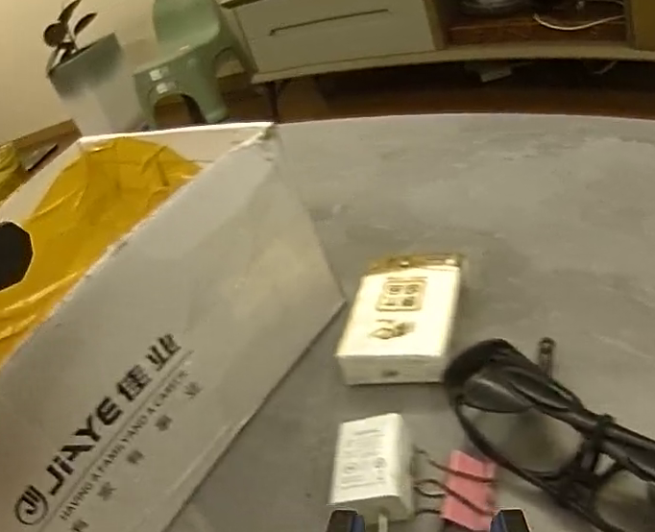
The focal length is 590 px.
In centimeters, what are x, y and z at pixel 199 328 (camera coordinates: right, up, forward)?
(-5.9, -2.7, 26.9)

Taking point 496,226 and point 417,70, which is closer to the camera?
point 496,226

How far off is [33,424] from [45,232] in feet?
0.816

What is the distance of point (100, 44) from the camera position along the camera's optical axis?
7.226ft

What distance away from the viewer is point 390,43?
1.537 m

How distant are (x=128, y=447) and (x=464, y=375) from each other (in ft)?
0.499

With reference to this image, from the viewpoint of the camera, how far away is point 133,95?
7.898 ft

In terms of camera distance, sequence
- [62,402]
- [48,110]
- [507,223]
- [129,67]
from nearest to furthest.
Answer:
[62,402]
[507,223]
[129,67]
[48,110]

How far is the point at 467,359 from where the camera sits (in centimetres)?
25.3

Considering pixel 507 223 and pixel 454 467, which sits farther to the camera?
pixel 507 223

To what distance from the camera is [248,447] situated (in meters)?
0.293

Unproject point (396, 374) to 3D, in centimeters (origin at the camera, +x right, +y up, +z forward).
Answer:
(3.3, -5.2, 28.3)

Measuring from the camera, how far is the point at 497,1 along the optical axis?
57.18 inches

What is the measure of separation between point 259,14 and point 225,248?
159.4 centimetres

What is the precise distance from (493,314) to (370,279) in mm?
68

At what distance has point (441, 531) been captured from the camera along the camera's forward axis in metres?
0.220

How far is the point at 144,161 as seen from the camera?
15.05 inches

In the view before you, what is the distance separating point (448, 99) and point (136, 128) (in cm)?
145.3

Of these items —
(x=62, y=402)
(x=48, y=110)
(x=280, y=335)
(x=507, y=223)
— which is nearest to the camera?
(x=62, y=402)

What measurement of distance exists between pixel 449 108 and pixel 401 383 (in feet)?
4.704

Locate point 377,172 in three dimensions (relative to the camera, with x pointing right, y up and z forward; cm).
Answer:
(3.9, 7.5, 46.9)

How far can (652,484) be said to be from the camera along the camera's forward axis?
177 millimetres

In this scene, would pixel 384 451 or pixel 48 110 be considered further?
pixel 48 110
